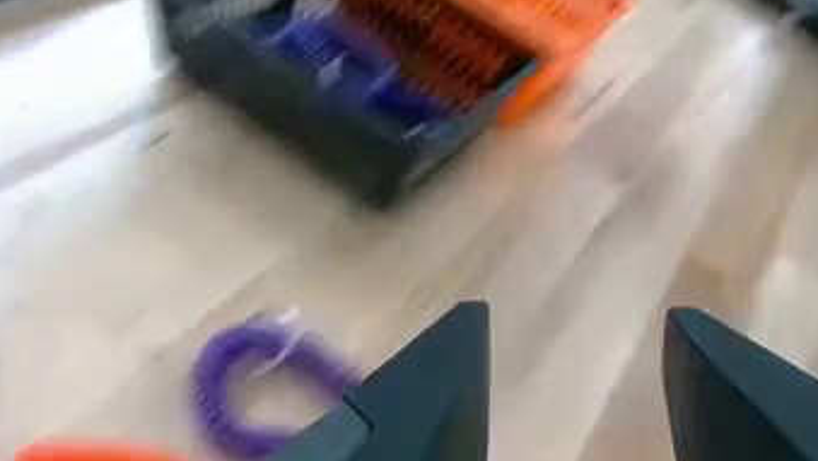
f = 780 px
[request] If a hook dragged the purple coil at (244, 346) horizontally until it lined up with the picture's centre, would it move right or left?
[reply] right
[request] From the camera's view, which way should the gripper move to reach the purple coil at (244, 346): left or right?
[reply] left
